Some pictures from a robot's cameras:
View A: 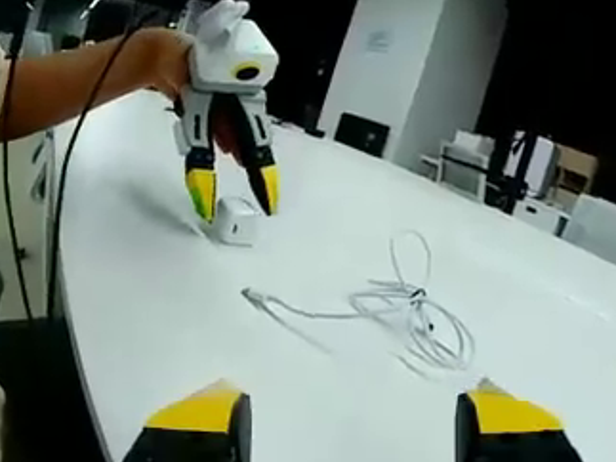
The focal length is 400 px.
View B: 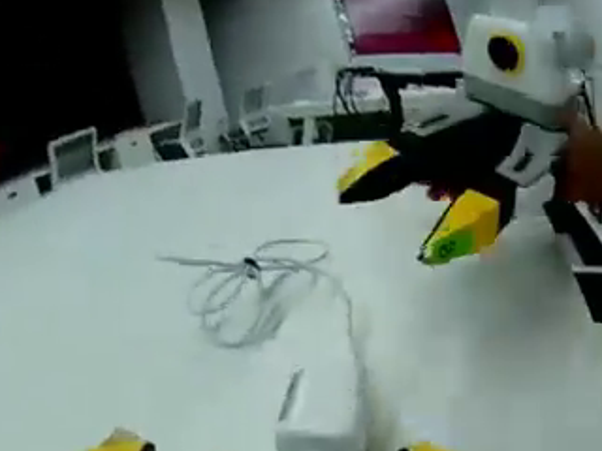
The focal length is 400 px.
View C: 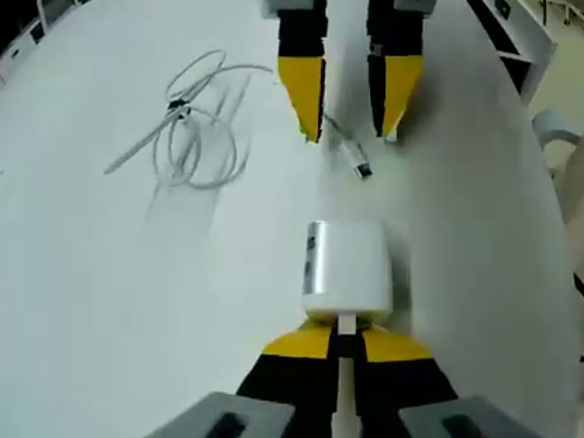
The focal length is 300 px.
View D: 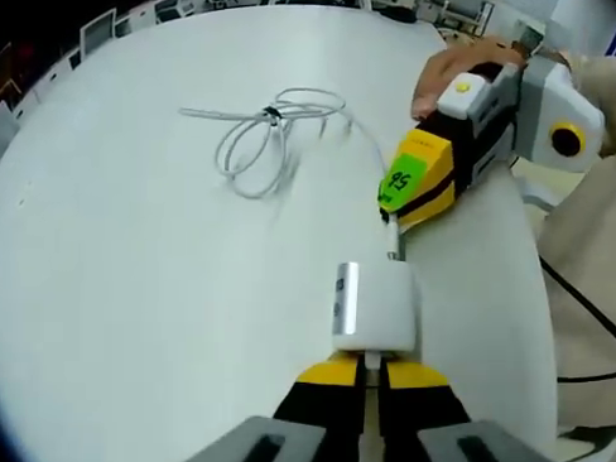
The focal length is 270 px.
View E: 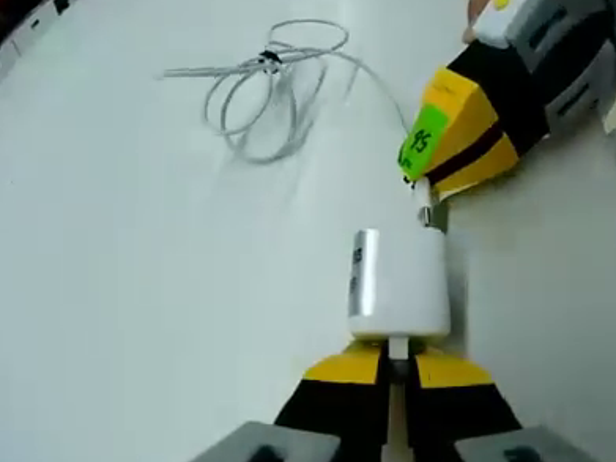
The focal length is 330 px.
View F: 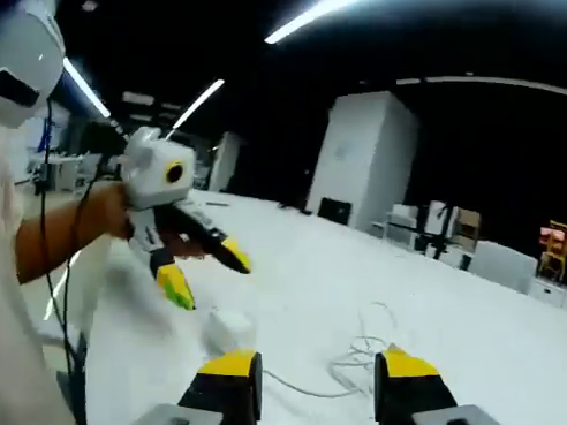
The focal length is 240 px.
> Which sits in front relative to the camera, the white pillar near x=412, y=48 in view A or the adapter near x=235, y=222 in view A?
Looking at the white pillar near x=412, y=48 in view A and the adapter near x=235, y=222 in view A, the camera sits closer to the adapter.
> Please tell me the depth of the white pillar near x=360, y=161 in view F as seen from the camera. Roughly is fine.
From the lens, the white pillar near x=360, y=161 in view F is about 286 cm away.
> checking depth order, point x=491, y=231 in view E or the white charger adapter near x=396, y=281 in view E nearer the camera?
The nearer to the camera, of point x=491, y=231 in view E and the white charger adapter near x=396, y=281 in view E, is the white charger adapter near x=396, y=281 in view E.
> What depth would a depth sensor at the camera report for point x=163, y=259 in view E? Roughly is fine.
Seen from the camera, point x=163, y=259 in view E lies at a depth of 18 cm.
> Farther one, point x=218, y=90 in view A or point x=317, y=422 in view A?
Of the pair point x=218, y=90 in view A and point x=317, y=422 in view A, the one farther out is point x=218, y=90 in view A.
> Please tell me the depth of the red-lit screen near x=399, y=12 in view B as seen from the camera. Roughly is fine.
Measured from the camera, the red-lit screen near x=399, y=12 in view B is 83 cm away.
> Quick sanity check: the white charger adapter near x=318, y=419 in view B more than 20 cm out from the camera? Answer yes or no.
No.
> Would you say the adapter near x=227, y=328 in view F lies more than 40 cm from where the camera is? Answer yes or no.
No.
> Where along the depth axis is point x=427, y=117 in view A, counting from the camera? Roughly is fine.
The range from the camera to point x=427, y=117 in view A is 301 cm.
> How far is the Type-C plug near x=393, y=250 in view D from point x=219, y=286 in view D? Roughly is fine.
A string stretched from the Type-C plug near x=393, y=250 in view D to point x=219, y=286 in view D would measure 10 cm.
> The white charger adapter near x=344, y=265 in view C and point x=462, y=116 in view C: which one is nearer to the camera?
Of point x=462, y=116 in view C and the white charger adapter near x=344, y=265 in view C, the one nearer the lens is the white charger adapter near x=344, y=265 in view C.
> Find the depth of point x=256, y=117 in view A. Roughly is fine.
In camera coordinates, point x=256, y=117 in view A has a depth of 41 cm.
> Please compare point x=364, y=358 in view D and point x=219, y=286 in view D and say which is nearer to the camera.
Point x=364, y=358 in view D and point x=219, y=286 in view D differ in depth, and the closer of them is point x=364, y=358 in view D.
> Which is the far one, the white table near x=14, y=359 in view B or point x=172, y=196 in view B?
As for the white table near x=14, y=359 in view B and point x=172, y=196 in view B, the farther away is point x=172, y=196 in view B.
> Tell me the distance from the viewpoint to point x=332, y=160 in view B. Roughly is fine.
Looking through the camera, point x=332, y=160 in view B is about 70 cm away.
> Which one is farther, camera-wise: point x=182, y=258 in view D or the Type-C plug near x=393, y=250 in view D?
Looking at point x=182, y=258 in view D and the Type-C plug near x=393, y=250 in view D, the one further back is point x=182, y=258 in view D.
